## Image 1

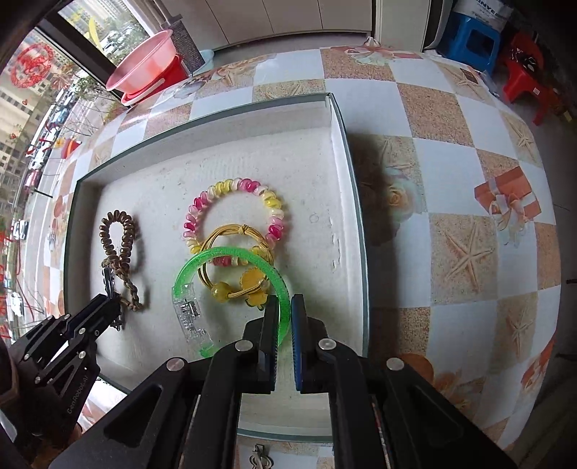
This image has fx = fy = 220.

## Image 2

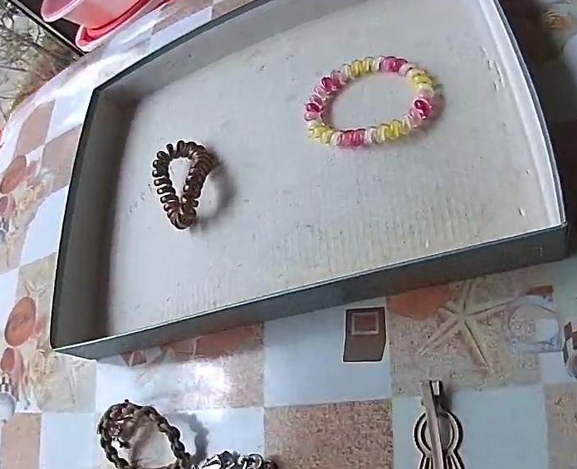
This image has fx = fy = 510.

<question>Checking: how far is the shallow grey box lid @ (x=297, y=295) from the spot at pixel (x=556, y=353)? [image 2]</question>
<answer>Roughly 11.4 cm.</answer>
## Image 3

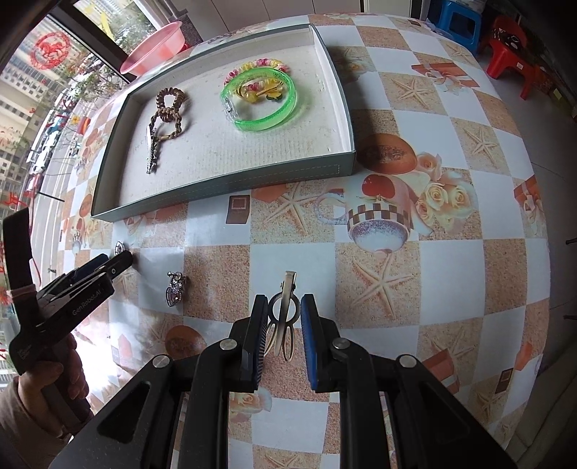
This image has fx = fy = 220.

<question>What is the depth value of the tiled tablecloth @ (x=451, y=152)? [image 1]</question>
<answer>12.7 cm or so.</answer>
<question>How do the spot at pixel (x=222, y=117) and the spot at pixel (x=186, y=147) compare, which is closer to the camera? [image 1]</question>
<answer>The spot at pixel (x=222, y=117) is closest.</answer>
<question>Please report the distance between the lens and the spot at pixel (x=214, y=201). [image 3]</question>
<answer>Around 19.1 cm.</answer>
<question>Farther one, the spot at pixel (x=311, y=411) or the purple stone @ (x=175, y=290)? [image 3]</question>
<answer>The purple stone @ (x=175, y=290) is deeper.</answer>
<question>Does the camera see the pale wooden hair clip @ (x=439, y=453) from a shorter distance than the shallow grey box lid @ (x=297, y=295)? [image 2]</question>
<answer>yes</answer>
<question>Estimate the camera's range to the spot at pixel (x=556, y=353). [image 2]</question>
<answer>I'd say 18.4 cm.</answer>
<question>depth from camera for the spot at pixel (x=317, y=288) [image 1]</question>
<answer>Close to 13.4 cm.</answer>
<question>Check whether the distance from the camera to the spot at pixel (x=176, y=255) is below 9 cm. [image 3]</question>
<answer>no</answer>
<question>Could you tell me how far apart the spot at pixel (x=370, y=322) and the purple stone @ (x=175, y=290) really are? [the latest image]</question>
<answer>Roughly 16.6 cm in a straight line.</answer>
